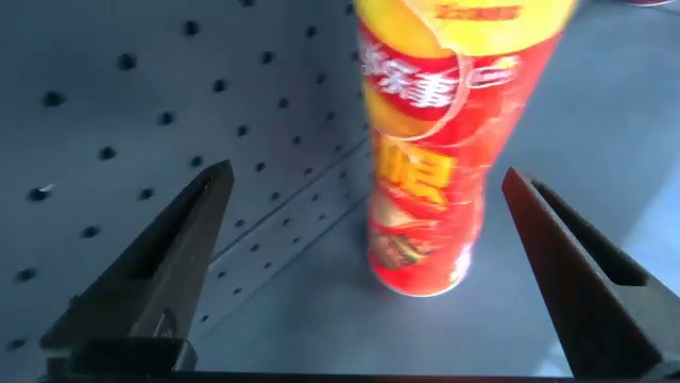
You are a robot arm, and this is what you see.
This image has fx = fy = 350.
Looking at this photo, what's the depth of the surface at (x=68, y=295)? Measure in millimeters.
Maybe 146 mm.
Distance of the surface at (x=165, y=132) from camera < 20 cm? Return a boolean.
True
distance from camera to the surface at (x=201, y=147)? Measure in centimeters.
About 15.4 cm from the camera.
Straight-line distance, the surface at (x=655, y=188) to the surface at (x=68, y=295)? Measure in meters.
Best guess: 0.369 m.
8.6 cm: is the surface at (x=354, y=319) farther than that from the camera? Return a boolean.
True
